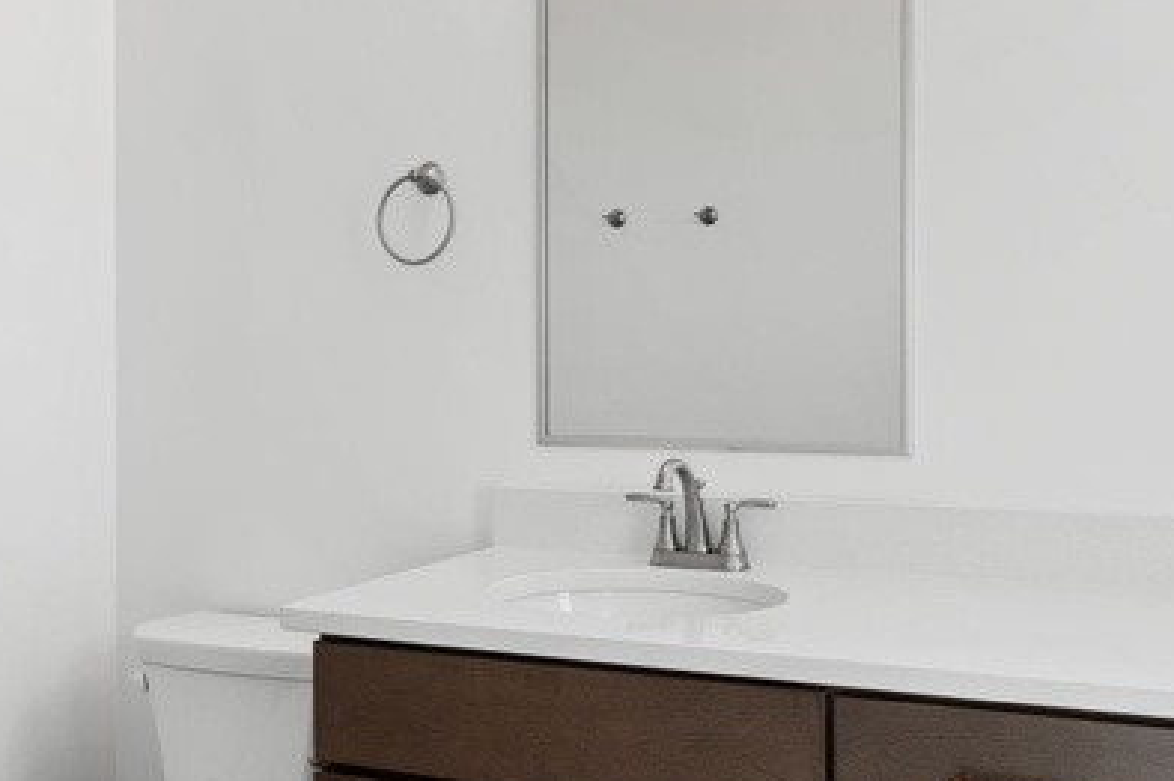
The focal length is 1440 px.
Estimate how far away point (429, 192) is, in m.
2.453
